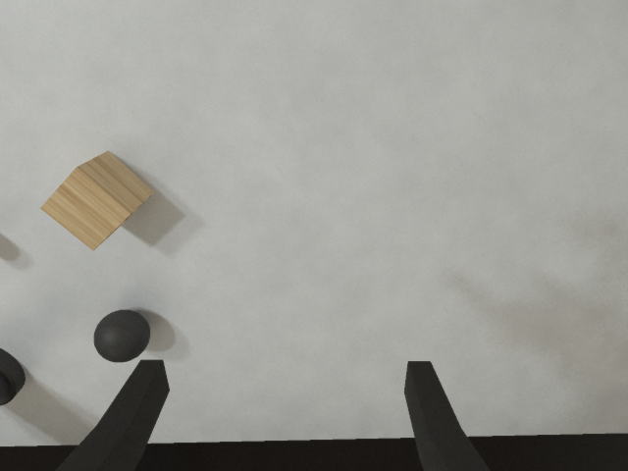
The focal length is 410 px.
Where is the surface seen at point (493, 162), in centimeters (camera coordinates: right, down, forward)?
(16.9, -6.9, 38.8)

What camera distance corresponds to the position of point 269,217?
417 millimetres

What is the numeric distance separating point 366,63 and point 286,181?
0.129 meters

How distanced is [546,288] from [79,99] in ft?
1.656

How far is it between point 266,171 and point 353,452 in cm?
53.4

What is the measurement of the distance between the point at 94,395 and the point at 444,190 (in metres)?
0.499

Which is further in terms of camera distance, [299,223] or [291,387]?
[291,387]

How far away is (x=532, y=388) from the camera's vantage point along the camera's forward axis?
0.510 m

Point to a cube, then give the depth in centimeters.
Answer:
(97,199), 35.3 centimeters

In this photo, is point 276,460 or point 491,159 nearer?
point 491,159

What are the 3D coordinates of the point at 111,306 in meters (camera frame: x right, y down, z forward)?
(-0.232, 0.081, 0.469)

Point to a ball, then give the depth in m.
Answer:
[122, 336], 0.426 m

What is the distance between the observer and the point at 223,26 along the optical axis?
0.343 m

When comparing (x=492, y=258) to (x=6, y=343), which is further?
(x=6, y=343)

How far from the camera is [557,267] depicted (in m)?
0.436

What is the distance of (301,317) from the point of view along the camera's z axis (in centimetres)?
47.0

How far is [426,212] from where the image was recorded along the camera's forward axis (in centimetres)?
41.2

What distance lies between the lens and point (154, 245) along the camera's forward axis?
43.4 cm

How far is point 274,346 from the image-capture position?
490 millimetres
